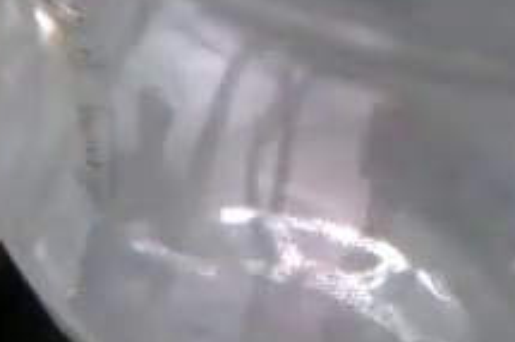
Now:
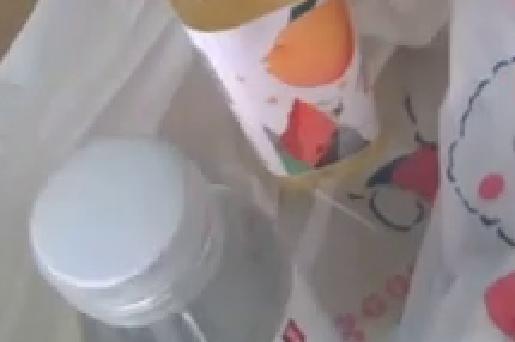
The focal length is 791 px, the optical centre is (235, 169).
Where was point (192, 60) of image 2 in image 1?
hidden
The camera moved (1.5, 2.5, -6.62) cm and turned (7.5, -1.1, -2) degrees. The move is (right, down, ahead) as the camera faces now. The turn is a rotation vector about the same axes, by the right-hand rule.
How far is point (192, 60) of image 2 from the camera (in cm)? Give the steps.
In image 1: hidden, so can't triangulate
Depth by eye ≈ 37.1 cm
